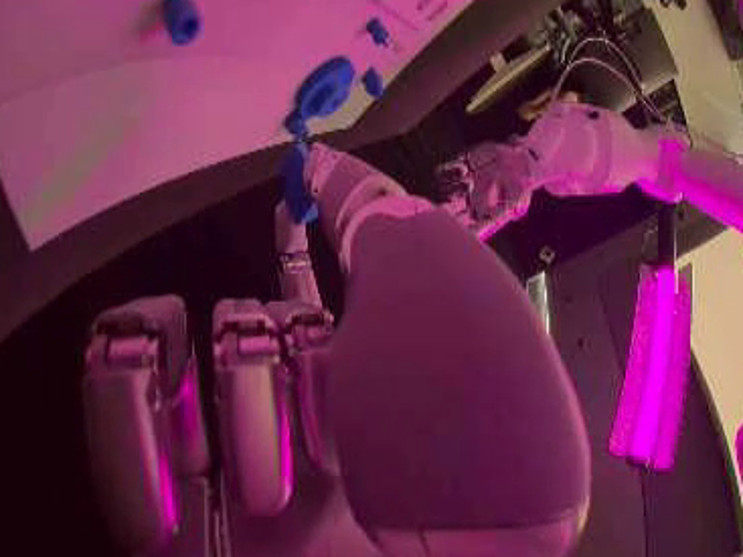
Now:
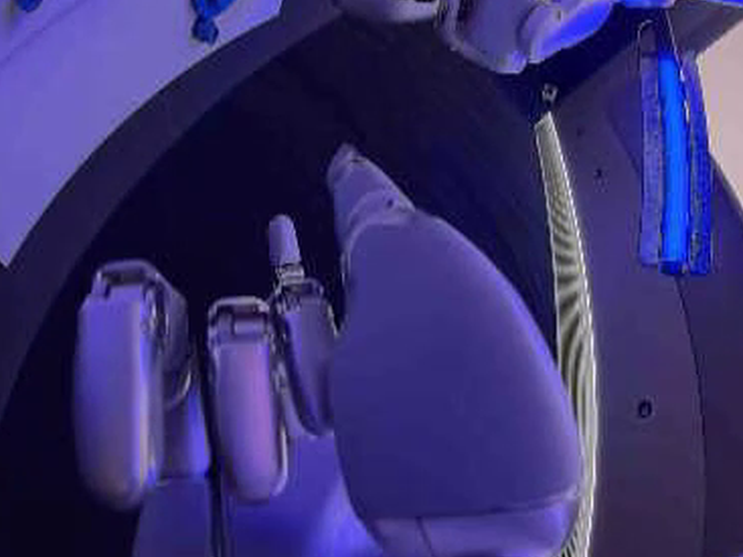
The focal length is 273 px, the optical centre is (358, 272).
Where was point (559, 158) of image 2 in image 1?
[546, 318]
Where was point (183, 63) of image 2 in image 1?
[265, 142]
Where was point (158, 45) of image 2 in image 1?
[254, 121]
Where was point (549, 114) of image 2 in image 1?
[543, 274]
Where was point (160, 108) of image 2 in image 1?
[228, 171]
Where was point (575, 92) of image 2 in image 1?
[572, 261]
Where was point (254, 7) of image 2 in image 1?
[336, 116]
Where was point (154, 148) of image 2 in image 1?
[207, 201]
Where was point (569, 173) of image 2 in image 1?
[553, 335]
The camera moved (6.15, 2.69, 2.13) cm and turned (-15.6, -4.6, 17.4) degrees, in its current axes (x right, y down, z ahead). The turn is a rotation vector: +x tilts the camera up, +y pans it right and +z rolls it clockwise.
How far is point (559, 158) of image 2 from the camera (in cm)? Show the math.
In image 1: (546, 318)
Lens distortion: too large to triangulate
Depth by eye: about 168.9 cm
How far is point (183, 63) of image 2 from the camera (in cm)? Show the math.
In image 1: (265, 142)
Lens distortion: too large to triangulate
Depth by eye: about 20.7 cm
